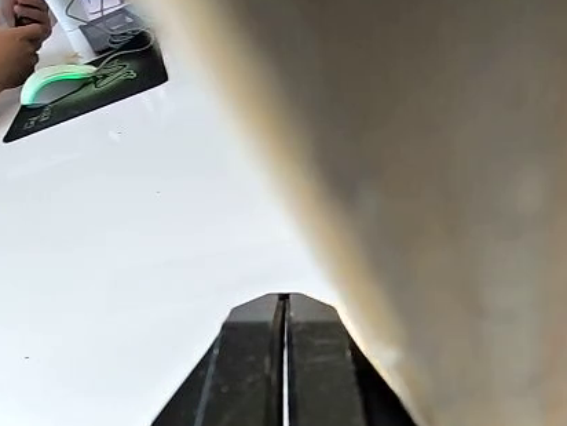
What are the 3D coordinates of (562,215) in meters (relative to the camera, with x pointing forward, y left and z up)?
(0.060, -0.039, -0.001)

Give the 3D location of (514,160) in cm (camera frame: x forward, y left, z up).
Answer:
(5.4, -2.9, 0.6)

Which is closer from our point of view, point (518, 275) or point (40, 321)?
point (518, 275)

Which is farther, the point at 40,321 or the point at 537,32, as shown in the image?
the point at 40,321

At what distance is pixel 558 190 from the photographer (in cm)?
5.8

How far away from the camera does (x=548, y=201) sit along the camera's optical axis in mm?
58

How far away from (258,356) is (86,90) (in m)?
0.70

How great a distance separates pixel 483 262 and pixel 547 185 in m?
0.01

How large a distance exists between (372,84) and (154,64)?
0.70 meters

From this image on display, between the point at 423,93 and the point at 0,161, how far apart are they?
607mm

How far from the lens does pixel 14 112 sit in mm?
690

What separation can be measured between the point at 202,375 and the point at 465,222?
4.6 cm

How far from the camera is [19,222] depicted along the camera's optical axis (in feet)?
1.27

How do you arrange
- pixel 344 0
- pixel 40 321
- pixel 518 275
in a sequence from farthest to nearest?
1. pixel 40 321
2. pixel 518 275
3. pixel 344 0

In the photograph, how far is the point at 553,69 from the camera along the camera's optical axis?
0.05m

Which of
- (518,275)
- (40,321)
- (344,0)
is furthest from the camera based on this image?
(40,321)

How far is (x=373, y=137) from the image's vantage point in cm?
5.0

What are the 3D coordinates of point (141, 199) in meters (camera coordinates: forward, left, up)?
(0.359, 0.121, 0.011)

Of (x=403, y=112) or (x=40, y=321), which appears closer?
(x=403, y=112)

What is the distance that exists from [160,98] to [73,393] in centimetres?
41.9

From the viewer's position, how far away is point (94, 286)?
0.28 meters

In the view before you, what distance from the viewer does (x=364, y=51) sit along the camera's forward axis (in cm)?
4.5

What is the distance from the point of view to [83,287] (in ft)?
0.93
